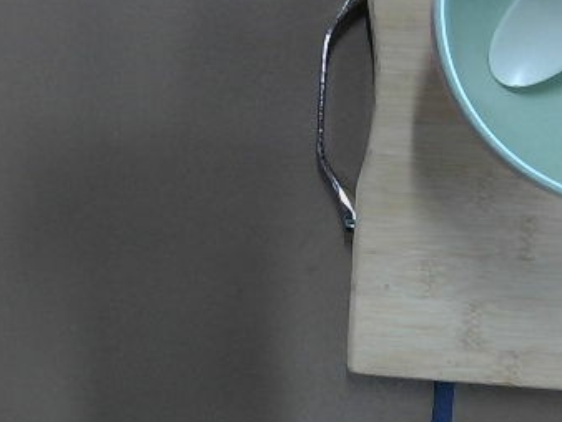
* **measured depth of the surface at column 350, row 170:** 13.4 inches
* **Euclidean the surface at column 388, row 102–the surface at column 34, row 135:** 6.3 inches
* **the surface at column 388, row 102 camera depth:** 12.7 inches
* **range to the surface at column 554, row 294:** 12.7 inches
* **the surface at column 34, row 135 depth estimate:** 13.9 inches
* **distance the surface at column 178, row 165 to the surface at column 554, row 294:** 6.8 inches
